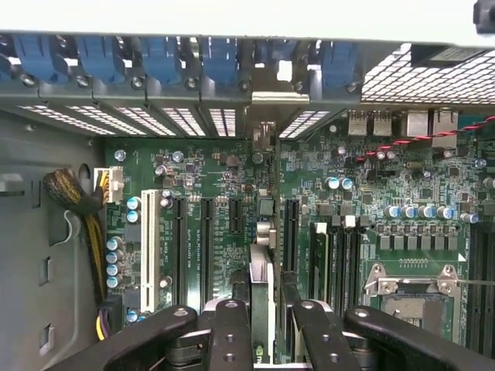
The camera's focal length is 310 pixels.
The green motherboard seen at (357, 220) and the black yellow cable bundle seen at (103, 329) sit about 18.6 centimeters from each other.
